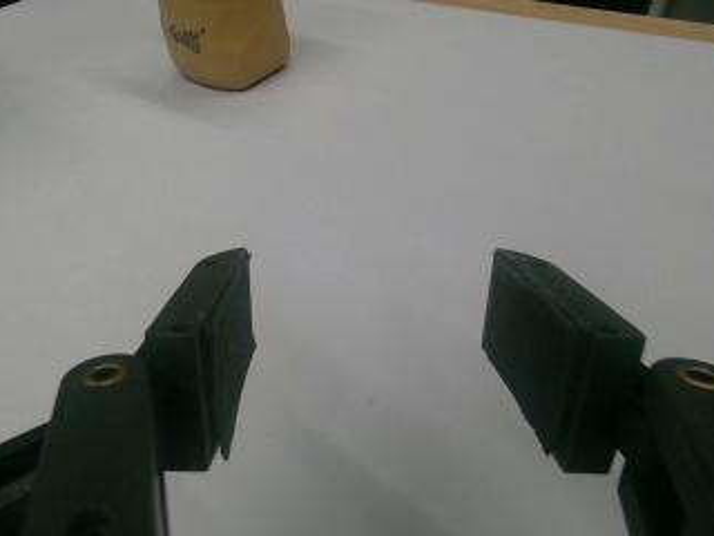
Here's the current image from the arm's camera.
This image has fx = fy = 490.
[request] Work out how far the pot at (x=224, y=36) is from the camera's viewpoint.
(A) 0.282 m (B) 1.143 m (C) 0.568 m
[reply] (A)
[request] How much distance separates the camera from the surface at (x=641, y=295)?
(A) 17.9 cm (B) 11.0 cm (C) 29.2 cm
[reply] (A)
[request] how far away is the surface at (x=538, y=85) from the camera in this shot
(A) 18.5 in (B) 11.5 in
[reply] (B)
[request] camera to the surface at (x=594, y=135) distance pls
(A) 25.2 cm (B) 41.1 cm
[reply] (A)
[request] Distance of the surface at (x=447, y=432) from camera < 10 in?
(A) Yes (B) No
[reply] (A)
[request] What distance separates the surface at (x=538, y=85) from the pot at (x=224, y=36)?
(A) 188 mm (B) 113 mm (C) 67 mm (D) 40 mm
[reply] (A)
